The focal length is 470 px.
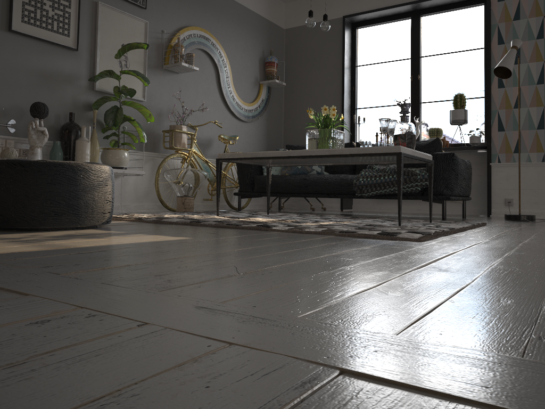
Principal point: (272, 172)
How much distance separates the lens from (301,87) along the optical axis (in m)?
6.69

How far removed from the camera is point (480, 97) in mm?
5582

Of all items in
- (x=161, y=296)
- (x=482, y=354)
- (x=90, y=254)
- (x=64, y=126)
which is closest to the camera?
(x=482, y=354)

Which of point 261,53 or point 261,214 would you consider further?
point 261,53

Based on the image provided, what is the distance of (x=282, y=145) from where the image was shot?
6.81 meters

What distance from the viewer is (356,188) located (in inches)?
169

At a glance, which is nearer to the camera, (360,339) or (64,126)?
(360,339)

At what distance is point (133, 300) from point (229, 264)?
46 centimetres

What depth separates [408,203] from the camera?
6.05 metres

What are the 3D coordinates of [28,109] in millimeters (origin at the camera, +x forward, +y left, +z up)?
(3693, 1914, 493)

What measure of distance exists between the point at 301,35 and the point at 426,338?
6.47 m

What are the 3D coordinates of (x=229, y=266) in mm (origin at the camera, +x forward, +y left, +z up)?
(1262, 115, -252)

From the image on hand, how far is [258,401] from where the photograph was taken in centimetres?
44

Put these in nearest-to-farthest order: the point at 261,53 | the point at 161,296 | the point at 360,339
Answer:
1. the point at 360,339
2. the point at 161,296
3. the point at 261,53

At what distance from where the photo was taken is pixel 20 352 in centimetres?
57

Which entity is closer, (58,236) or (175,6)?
(58,236)

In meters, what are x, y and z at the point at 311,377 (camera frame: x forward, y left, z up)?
(0.50, -0.04, -0.22)

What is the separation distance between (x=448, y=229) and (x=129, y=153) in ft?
9.95

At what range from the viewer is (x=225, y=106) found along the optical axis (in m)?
5.73

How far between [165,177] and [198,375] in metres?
4.08

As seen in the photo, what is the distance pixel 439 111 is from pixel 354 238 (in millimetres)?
36189

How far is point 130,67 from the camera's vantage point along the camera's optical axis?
4.50 meters

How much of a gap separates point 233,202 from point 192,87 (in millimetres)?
1498
